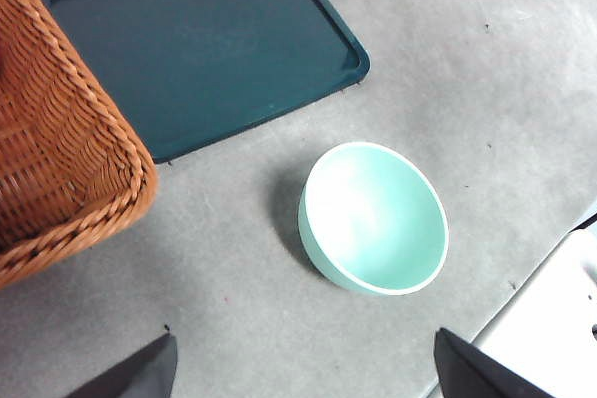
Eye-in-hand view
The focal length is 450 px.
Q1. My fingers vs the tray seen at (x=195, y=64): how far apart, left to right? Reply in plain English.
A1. 3.7 in left, approximately.

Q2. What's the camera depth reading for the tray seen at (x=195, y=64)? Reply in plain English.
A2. Its depth is about 14.8 in.

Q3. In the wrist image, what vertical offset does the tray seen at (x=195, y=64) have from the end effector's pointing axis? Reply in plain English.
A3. Move 2.8 in up.

